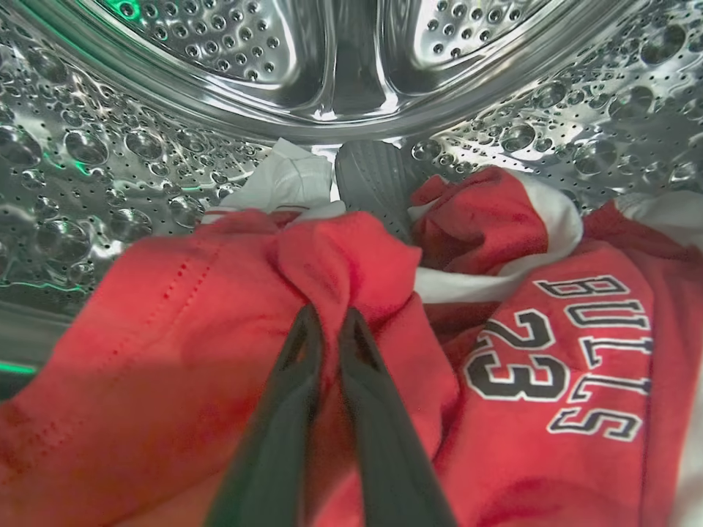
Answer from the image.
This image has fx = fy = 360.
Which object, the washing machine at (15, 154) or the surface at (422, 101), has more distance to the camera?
the surface at (422, 101)
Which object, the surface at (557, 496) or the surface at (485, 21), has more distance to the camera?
the surface at (485, 21)
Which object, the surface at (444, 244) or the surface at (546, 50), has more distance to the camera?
the surface at (546, 50)
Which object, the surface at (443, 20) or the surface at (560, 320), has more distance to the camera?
the surface at (443, 20)
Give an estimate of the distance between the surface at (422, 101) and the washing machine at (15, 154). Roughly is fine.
around 11 inches
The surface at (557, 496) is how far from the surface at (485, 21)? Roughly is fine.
around 11 inches
